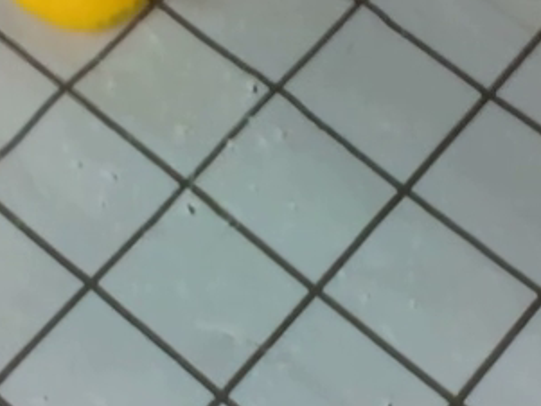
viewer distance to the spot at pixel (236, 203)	30.9 cm
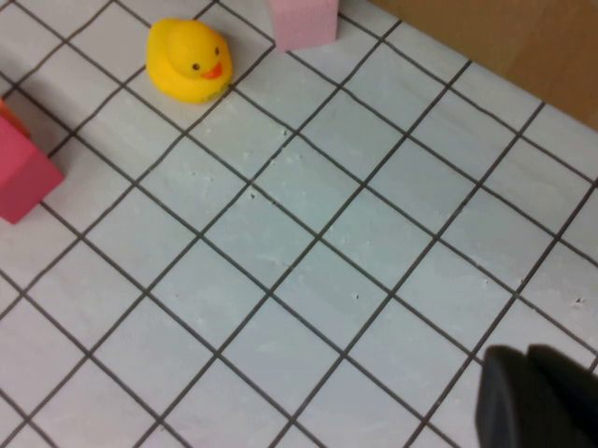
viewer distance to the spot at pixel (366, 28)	34.0 cm
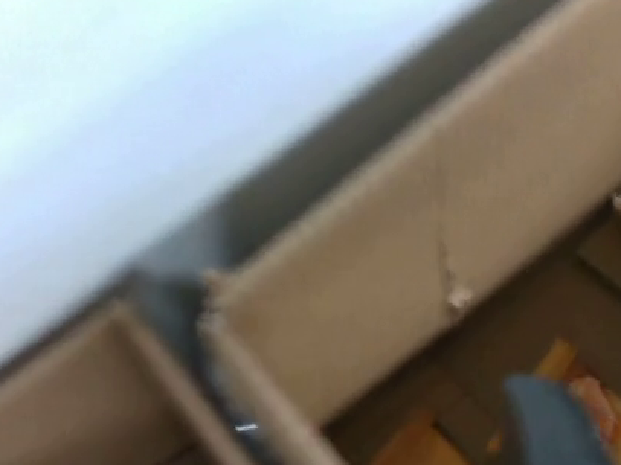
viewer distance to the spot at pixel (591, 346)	42.4 cm
